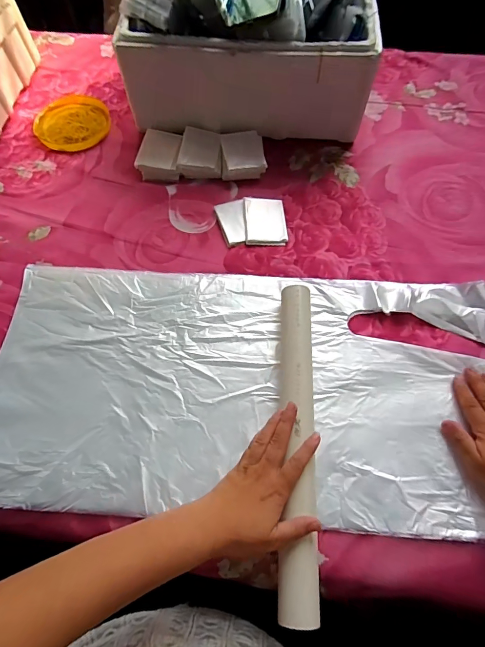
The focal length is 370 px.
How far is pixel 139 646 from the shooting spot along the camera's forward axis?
1.141ft

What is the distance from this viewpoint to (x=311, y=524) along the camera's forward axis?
13.93 inches

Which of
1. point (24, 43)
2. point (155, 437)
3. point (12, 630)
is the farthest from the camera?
point (24, 43)

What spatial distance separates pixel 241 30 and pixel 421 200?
369mm

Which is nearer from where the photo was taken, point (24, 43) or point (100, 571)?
point (100, 571)

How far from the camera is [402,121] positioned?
2.178 ft

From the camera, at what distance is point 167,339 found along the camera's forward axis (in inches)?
19.47

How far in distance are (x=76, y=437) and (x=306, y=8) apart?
66.1cm

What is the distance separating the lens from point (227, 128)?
0.63 metres

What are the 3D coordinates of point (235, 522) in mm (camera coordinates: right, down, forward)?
(-6, 184, 340)

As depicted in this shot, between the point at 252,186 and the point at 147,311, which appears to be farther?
the point at 252,186

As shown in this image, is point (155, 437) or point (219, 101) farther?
point (219, 101)

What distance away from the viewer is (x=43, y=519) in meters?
0.42

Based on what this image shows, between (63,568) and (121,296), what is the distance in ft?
1.07

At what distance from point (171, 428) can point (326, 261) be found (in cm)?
31.8

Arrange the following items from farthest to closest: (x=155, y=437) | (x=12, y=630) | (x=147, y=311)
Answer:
(x=147, y=311) > (x=155, y=437) > (x=12, y=630)

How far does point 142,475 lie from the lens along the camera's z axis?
420mm

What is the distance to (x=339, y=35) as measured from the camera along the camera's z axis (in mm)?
533

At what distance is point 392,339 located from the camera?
49.2 cm

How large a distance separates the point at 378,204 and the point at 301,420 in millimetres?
381

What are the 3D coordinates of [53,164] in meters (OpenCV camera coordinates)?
(-0.327, -0.276, 0.640)

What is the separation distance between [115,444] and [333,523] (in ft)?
0.86

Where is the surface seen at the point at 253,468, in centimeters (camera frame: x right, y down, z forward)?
(1.2, 15.0, 38.3)
